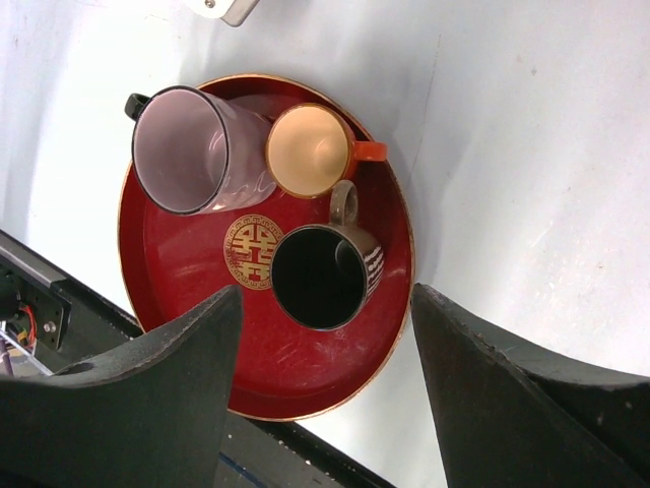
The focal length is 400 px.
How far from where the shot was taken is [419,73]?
11.52 inches

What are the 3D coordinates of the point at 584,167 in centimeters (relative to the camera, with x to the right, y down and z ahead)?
(17.1, -4.8, 25.8)

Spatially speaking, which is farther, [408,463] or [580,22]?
[408,463]

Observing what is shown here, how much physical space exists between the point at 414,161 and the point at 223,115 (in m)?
0.142

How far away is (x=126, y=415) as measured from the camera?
6.6 centimetres

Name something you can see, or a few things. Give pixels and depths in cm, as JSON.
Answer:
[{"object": "dark brown mug", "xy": [320, 275], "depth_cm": 29.5}, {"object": "red round tray", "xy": [335, 391], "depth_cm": 33.7}, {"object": "purple mug", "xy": [188, 153], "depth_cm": 32.9}, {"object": "small orange-handled cup", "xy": [310, 150], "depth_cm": 28.6}]

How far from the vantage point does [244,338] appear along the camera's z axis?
38.2 centimetres

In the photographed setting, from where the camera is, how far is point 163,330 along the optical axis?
9.9cm

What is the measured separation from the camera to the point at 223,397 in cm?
12.3

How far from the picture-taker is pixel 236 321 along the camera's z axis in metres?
0.139

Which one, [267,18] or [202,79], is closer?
[267,18]

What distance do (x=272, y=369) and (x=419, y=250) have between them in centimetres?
17.9

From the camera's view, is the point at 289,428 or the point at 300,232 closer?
the point at 300,232

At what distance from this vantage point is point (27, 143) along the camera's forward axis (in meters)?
0.485

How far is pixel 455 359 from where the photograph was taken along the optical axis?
9.7 cm

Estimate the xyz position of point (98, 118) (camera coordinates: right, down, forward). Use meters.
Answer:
(-0.246, -0.132, 0.432)

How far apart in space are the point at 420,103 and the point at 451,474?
255mm

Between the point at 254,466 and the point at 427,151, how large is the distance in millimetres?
344
